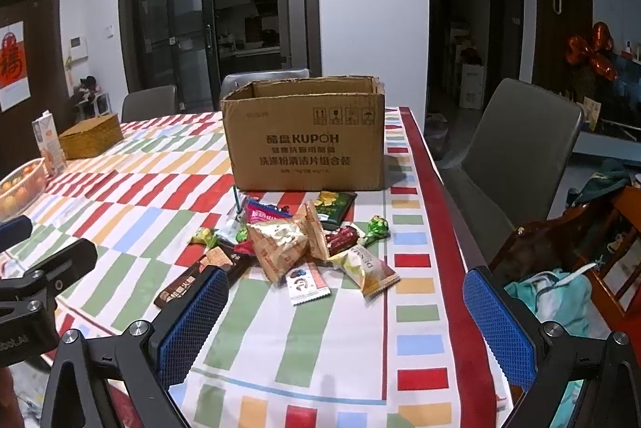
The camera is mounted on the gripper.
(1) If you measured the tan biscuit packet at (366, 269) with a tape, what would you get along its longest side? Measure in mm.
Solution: That's around 55 millimeters.
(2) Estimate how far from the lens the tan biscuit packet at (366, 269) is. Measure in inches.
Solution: Roughly 10.5 inches from the viewpoint.
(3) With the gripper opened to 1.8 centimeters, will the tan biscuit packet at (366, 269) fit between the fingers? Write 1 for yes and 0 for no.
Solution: 0
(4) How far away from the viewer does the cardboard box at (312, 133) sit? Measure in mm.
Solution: It's about 385 millimeters away.
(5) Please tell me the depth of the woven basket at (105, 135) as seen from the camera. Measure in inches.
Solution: Around 26.1 inches.
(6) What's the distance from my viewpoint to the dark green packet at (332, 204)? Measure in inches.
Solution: Roughly 15.3 inches.
